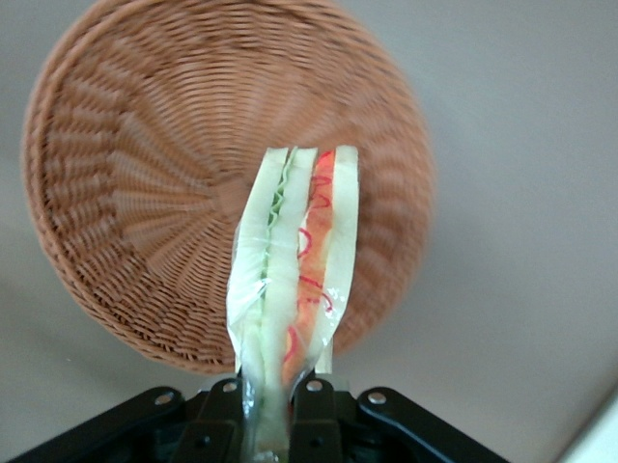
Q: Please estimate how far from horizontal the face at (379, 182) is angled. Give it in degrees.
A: 46
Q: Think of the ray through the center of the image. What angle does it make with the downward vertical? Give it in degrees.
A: 16
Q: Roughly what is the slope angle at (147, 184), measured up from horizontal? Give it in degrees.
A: 4
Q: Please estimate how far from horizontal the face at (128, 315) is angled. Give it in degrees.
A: 57
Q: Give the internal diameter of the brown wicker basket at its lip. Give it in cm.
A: 28.0
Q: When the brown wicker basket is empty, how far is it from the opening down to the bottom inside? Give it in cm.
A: 4.9
